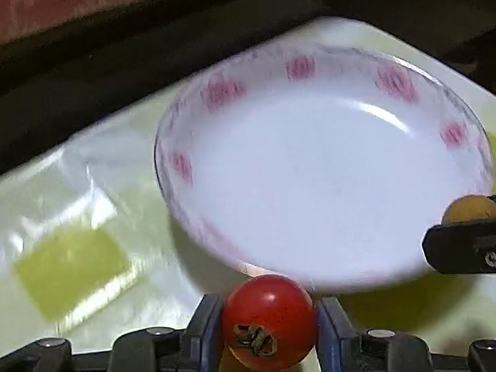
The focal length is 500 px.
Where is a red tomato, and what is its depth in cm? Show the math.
Pixel: (268, 317)
Edge pixels: (260, 277), (279, 370)
Size in the image = √((279 - 260)² + (370 - 277)²) = 95 px
True size ≈ 2.9 cm
Distance from the camera = focal length × true size / size in the image = 500 × 2.9 / 95 = 15.3 cm
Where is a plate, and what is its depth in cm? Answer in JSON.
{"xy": [309, 163], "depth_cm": 28.8}
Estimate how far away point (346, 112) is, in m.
0.31
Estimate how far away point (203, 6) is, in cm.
32.7
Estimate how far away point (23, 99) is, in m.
0.27
